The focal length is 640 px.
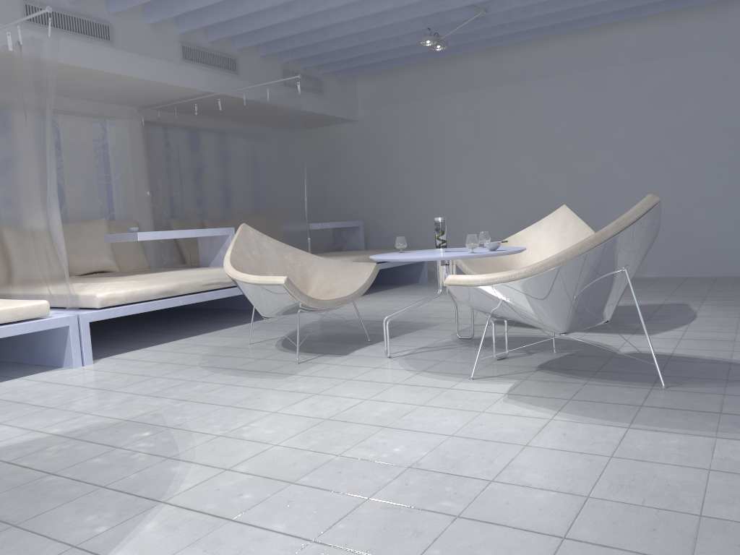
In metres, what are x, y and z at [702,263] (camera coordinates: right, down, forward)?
(3.23, -0.14, 6.22)

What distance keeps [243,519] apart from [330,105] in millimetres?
6496

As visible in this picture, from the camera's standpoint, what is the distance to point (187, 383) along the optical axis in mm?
3072

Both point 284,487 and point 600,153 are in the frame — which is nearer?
point 284,487

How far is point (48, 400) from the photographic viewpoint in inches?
114

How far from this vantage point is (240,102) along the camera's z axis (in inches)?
224

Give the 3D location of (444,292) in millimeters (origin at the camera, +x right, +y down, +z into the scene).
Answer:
(721, 144, 6238)

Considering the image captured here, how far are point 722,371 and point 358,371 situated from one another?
1.59 m

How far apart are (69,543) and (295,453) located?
2.31 feet

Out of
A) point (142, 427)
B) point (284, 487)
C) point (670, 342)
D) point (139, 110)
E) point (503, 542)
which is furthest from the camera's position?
point (139, 110)

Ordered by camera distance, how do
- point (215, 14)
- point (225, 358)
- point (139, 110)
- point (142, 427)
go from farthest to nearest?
point (139, 110) → point (215, 14) → point (225, 358) → point (142, 427)

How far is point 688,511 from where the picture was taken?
1486 mm

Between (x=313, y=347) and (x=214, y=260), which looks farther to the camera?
(x=214, y=260)

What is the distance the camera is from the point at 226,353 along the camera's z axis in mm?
3783

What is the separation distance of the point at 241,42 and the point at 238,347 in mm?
3456

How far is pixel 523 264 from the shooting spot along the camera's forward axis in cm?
436

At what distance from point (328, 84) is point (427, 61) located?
119 centimetres

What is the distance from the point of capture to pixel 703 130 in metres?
6.10

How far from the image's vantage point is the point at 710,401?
230 centimetres

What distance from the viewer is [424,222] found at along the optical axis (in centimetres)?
773

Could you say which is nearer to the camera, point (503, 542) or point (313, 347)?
point (503, 542)

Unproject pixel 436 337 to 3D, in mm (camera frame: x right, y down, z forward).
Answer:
(401, 361, 3885)

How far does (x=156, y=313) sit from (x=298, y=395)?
365 cm
